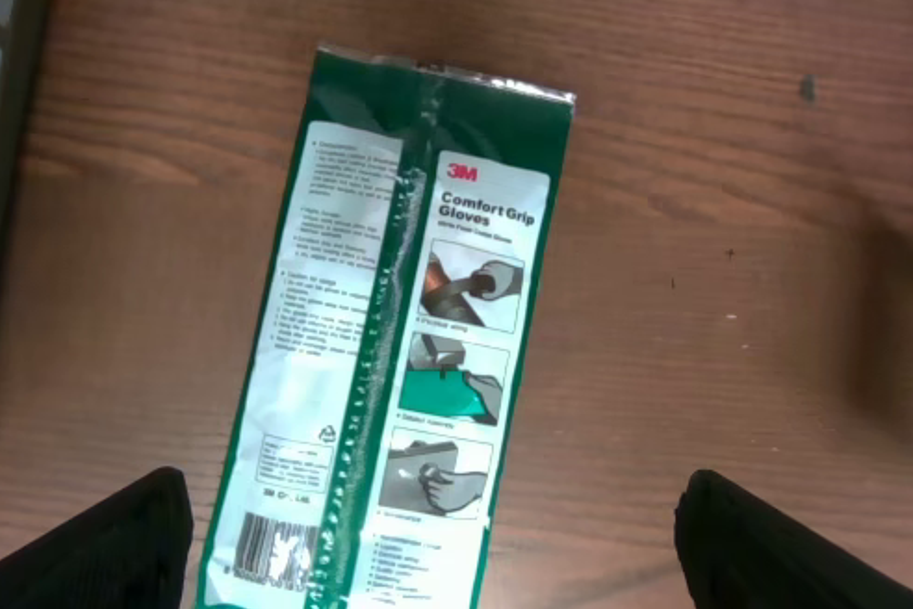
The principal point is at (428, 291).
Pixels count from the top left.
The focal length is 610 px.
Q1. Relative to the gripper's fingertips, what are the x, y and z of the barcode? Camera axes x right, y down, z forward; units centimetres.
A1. (-7.1, 8.6, 18.3)

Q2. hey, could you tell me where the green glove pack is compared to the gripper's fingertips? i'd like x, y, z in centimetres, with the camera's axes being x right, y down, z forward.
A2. (-3.8, 8.3, 18.7)

